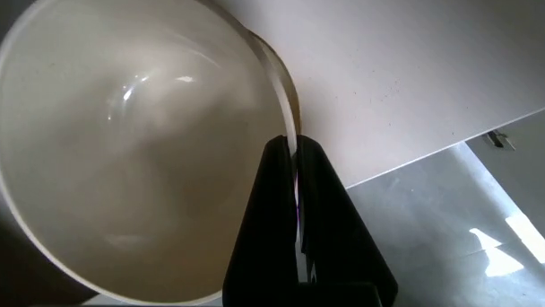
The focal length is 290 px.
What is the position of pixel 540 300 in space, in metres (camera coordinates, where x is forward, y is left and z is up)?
(0.503, -0.462, -0.253)

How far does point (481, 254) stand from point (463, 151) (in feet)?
0.621

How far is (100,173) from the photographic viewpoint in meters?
0.190

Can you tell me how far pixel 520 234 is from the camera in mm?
507

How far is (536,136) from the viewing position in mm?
270

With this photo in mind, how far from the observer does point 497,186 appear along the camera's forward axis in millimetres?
519

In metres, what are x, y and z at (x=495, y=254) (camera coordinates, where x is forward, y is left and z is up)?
(0.519, -0.398, -0.180)

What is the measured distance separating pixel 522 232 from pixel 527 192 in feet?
0.686

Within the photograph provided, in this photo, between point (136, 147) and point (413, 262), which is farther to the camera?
point (413, 262)

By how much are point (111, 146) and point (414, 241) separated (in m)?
0.558

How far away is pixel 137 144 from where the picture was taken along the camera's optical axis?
19.8 cm

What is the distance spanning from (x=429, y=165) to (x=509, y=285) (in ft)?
0.810

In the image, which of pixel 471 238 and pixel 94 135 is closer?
pixel 94 135

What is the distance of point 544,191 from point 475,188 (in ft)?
0.713

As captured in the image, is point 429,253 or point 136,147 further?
point 429,253

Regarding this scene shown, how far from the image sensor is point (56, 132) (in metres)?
0.176

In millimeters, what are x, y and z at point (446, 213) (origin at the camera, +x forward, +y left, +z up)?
(543, -325, -111)

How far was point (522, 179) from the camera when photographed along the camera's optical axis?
0.349 metres

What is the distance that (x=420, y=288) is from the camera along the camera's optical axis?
22.07 inches

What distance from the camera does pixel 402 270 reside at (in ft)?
1.870

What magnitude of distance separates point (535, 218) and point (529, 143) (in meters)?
0.178
